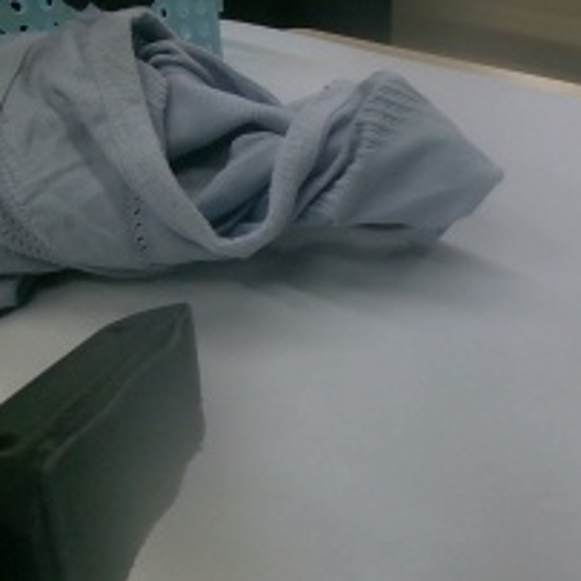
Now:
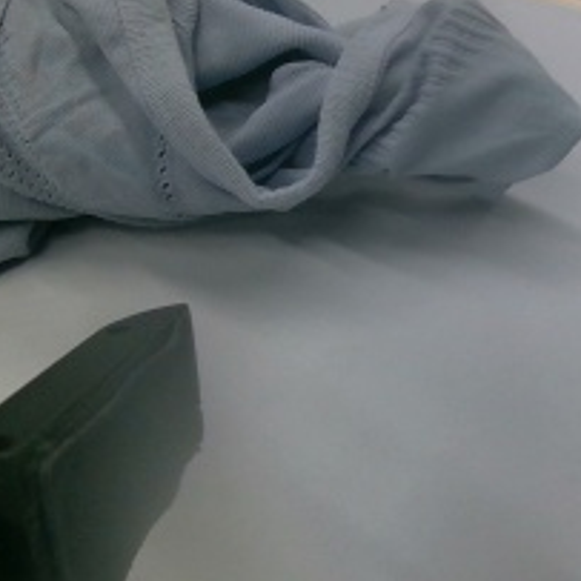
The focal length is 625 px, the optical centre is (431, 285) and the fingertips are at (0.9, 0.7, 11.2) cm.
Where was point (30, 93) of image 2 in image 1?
[24, 164]
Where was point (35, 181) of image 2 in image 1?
[26, 239]
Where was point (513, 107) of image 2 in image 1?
[435, 164]
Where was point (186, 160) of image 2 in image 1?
[158, 216]
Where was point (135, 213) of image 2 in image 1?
[113, 264]
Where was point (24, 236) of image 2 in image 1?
[13, 288]
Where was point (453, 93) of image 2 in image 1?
[384, 154]
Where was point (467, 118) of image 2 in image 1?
[397, 175]
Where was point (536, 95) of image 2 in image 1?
[454, 154]
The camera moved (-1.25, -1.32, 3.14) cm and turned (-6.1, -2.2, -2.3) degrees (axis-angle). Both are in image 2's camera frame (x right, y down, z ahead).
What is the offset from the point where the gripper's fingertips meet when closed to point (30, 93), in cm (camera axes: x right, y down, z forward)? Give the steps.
Match in image 1: (24, 164)
Lens distortion: small
With the camera's turn undone = (24, 164) rotated by (6.1, 2.2, 2.3) degrees = (53, 81)
Disparity in x = 53 - 30 = 23 px
Pixels from centre = 53 - 431 = -378 px
Depth = (focal length * move right - pixels from centre * move ahead) / disparity = (625 * (-1.25) - (-378) * 3.14) / 23 = (-781.25 - (-1186.92)) / 23 = 405.67 / 23 = 17.6 cm
Right of the camera ≈ -11.5 cm
Down from the camera ≈ -5.4 cm
From the fingertips = (right, down, depth) - fingertips = (-11.5, -5.4, 17.6) - (0.9, 0.7, 11.2) = (-12.4, -6.1, 6.4) cm
Between the fingers? no
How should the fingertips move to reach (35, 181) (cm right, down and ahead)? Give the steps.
Match in image 1: (26, 239)
Lens distortion: small
With the camera's turn undone = (26, 239) rotated by (6.1, 2.2, 2.3) degrees = (57, 158)
Disparity in y = 158 - 181 = -23 px
Pixels from centre = 158 - 285 = -127 px
Depth = (focal length * move down - pixels from centre * move ahead) / disparity = (625 * (-1.32) - (-127) * 3.14) / (-23) = (-825 - (-398.78)) / (-23) = -426.22 / (-23) = 18.5 cm
Right of the camera = (x - centre x) * depth / focal length = (35 - 431) * 18.5 / 625 = -11.7 cm
Down from the camera = (y - centre y) * depth / focal length = (181 - 285) * 18.5 / 625 = -3.1 cm
From the fingertips = (right, down, depth) - fingertips = (-11.7, -3.1, 18.5) - (0.9, 0.7, 11.2) = (-12.6, -3.8, 7.3) cm
Between the fingers? no
